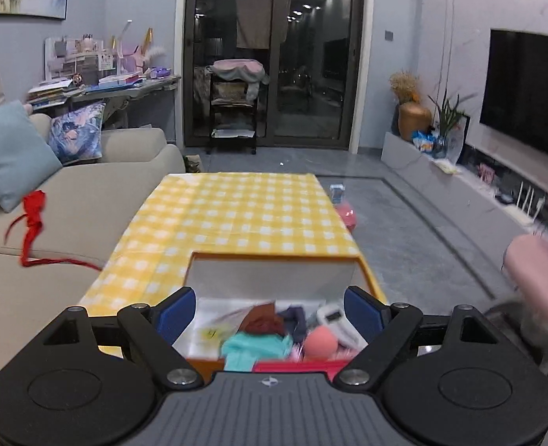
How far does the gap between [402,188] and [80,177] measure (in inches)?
81.74

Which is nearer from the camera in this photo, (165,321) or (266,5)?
(165,321)

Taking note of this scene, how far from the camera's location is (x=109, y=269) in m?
0.577

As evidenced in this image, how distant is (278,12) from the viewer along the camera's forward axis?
212.4cm

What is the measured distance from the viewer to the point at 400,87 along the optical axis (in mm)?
2199

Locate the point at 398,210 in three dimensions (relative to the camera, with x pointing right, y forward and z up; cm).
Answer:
(80.7, 178.9, 7.9)

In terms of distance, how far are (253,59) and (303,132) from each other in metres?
0.876

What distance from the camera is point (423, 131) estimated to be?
2160 mm

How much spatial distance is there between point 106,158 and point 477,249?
80.51 inches

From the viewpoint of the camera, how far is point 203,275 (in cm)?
49.6

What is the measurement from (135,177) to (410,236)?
55.37 inches

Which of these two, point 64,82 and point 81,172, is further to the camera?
point 64,82

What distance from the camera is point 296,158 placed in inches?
98.52

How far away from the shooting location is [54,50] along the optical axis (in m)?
1.180

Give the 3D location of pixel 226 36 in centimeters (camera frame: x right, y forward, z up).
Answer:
(-41.8, 220.1, 164.8)

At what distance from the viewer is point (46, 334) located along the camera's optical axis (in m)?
0.068

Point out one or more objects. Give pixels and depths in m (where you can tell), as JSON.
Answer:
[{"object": "brown cloth", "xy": [263, 320], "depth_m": 0.453}, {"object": "worktop", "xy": [240, 210], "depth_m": 0.834}, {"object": "pink ball", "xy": [321, 344], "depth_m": 0.404}, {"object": "teal cloth", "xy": [253, 347]}, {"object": "beige sofa", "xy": [71, 203], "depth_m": 0.799}, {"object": "red ribbon", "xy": [33, 222], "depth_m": 0.640}]

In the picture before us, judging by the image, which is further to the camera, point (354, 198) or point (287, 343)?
point (354, 198)
